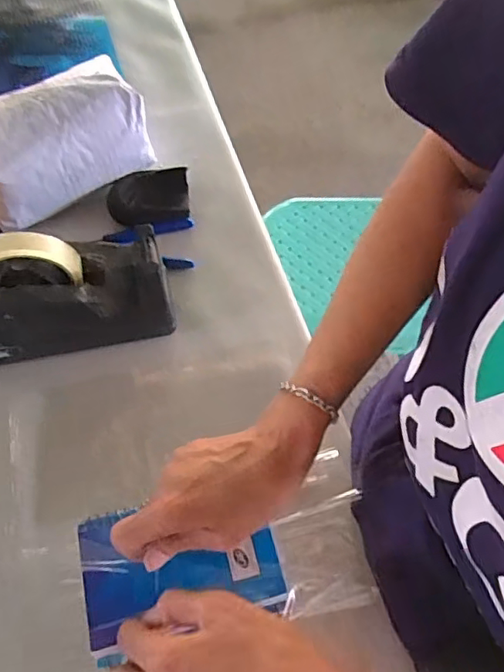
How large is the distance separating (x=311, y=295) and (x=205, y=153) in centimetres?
29.6

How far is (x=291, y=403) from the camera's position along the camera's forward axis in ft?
1.234

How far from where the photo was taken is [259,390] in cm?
50.9

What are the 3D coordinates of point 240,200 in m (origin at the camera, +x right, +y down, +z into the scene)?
(-0.013, -0.146, 0.610)

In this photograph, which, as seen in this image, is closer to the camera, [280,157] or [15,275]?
[15,275]

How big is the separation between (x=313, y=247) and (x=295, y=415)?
1.880 ft

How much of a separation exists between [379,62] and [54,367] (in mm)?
1586

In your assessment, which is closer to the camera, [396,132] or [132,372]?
[132,372]

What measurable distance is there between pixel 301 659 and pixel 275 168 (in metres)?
1.461

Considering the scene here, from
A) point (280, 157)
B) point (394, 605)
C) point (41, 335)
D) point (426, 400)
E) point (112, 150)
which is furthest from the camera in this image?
point (280, 157)

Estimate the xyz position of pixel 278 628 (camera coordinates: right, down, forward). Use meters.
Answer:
(0.014, 0.159, 0.323)

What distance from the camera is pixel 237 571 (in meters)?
0.398

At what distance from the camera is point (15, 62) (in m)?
0.676

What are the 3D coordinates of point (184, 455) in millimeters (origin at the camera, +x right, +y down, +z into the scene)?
(-46, 79, 386)

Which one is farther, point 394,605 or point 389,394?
point 389,394

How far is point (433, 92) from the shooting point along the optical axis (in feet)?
1.020

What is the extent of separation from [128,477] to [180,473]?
11.6cm

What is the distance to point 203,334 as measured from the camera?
21.17 inches

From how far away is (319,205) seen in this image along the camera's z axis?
934mm

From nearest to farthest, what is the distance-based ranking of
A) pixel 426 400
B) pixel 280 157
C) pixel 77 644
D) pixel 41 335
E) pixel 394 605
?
pixel 426 400, pixel 394 605, pixel 77 644, pixel 41 335, pixel 280 157

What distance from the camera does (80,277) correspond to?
0.475 metres

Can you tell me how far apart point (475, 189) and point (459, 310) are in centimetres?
13.5

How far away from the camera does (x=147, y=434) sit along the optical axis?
492 mm
